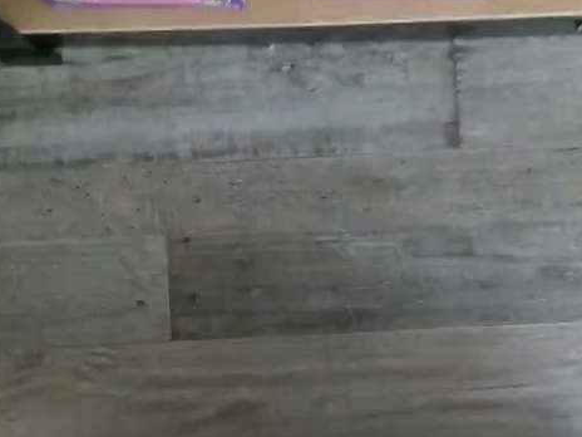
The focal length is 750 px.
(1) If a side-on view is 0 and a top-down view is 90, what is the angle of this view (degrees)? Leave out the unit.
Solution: 85
